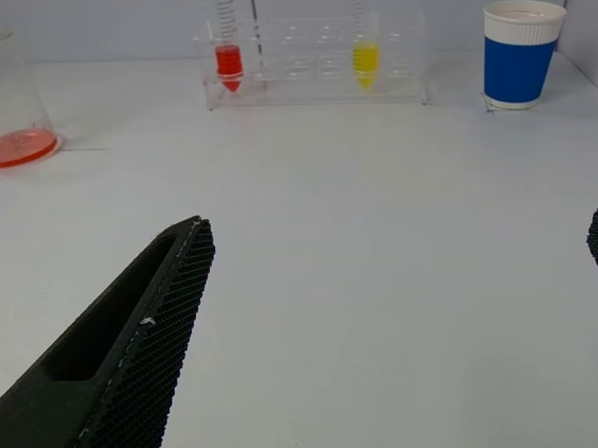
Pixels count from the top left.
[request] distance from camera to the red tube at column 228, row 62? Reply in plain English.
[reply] In this image, the depth of the red tube at column 228, row 62 is roughly 0.553 m.
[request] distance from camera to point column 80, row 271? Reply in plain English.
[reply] In this image, the depth of point column 80, row 271 is roughly 0.358 m.
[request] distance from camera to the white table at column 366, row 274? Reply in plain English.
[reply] In this image, the depth of the white table at column 366, row 274 is roughly 0.324 m.
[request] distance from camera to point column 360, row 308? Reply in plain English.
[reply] In this image, the depth of point column 360, row 308 is roughly 0.300 m.
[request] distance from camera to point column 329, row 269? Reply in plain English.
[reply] In this image, the depth of point column 329, row 269 is roughly 0.332 m.
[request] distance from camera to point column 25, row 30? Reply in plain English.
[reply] In this image, the depth of point column 25, row 30 is roughly 0.734 m.
